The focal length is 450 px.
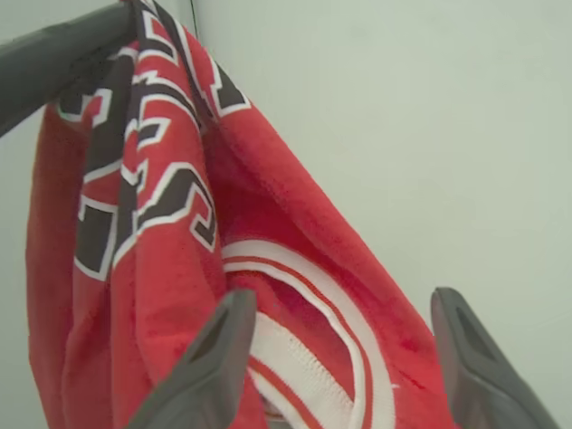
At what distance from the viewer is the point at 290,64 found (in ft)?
2.494

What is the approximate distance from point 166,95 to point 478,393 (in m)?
0.140

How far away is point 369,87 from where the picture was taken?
25.80 inches

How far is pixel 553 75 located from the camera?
1.527ft

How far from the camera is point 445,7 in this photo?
21.59 inches

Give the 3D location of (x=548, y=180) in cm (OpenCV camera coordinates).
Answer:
(30.0, -4.3, 48.3)

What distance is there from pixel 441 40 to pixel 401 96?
0.281 ft

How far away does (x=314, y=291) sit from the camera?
16.0 cm

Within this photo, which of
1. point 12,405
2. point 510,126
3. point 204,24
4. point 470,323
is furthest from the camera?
point 204,24

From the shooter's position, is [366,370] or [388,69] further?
[388,69]

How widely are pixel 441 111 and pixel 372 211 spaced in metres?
0.182

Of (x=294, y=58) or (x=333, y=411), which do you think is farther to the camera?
(x=294, y=58)

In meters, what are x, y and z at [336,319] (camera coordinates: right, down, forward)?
(0.018, 0.037, 0.156)

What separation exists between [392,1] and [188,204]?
55.2cm

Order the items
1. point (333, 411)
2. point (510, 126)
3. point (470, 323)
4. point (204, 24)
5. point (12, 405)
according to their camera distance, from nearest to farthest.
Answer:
1. point (470, 323)
2. point (333, 411)
3. point (510, 126)
4. point (12, 405)
5. point (204, 24)

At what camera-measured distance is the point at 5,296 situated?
70.4cm

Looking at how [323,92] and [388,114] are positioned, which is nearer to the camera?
[388,114]

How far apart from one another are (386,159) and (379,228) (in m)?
0.104

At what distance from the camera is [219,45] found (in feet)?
2.890

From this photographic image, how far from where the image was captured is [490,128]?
528 mm

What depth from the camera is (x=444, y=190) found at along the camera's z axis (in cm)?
58.8

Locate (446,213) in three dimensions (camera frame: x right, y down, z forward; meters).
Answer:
(0.219, -0.005, 0.591)

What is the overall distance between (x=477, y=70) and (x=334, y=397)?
0.498 meters
